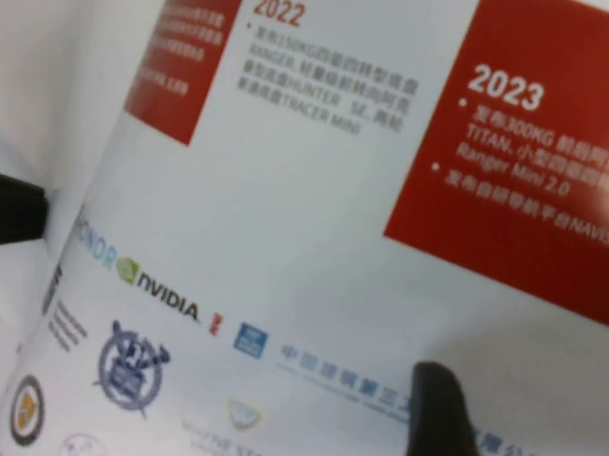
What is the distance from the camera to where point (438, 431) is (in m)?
0.090

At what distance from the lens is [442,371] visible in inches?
4.35

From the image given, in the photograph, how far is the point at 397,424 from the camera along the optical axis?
121mm

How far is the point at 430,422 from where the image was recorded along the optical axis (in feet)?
0.304

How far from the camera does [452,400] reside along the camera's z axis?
3.89 inches

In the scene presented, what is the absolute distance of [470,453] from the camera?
8.5cm

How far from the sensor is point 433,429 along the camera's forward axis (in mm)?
91

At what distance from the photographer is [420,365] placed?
11.4 centimetres
